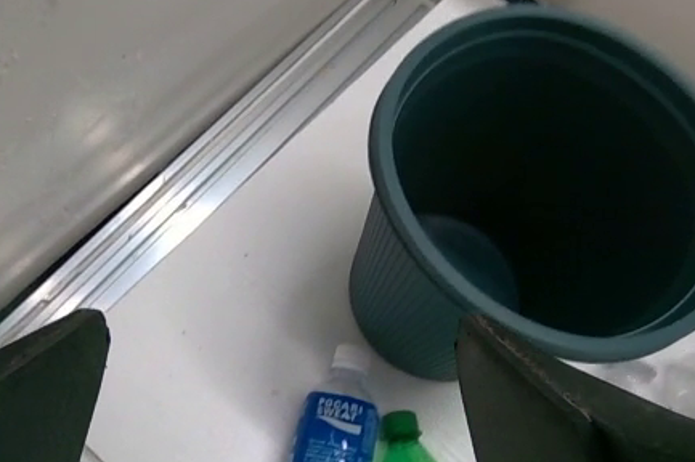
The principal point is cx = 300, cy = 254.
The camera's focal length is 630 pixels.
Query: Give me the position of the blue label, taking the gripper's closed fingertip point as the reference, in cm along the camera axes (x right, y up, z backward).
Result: 3.2, -12.1, -32.4
